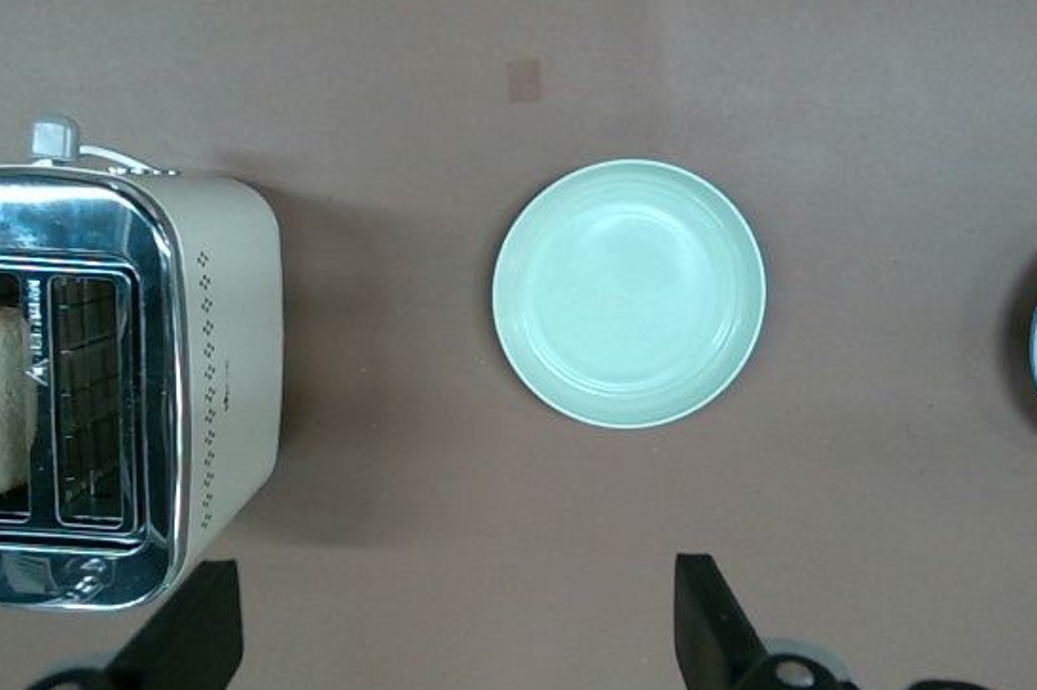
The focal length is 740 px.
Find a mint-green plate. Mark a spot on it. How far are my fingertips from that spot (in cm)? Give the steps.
Where the fingertips would meet: at (462, 574), depth ≈ 16.4 cm
Mint-green plate: at (630, 268), depth ≈ 55.2 cm
Forward = object depth − fingertip depth = 55.2 − 16.4 = 38.8 cm
Right of the fingertips ≈ 10.2 cm
Down from the fingertips ≈ -8.3 cm
Straight-line distance = √(forward² + right² + down²) = √(38.8² + 10.2² + (-8.3)²) = 41.0 cm
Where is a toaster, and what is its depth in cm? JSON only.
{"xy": [143, 273], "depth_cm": 38.2}
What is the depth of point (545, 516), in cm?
58.9
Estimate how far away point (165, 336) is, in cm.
38.8
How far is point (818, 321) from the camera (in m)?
0.56
